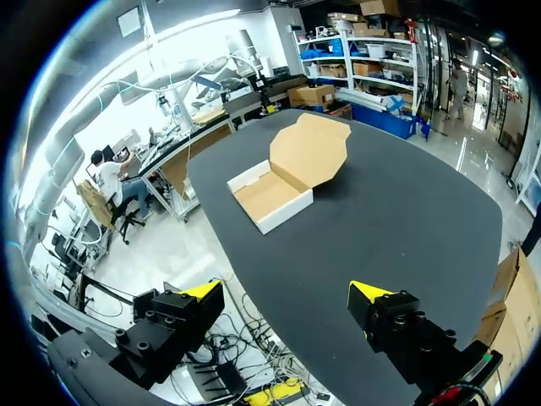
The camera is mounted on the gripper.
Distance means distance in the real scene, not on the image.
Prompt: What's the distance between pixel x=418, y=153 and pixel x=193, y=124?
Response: about 1593 mm

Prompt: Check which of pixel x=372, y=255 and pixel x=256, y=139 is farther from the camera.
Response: pixel x=256, y=139

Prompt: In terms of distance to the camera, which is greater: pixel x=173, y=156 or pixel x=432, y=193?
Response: pixel x=173, y=156

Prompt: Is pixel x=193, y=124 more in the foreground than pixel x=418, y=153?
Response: no

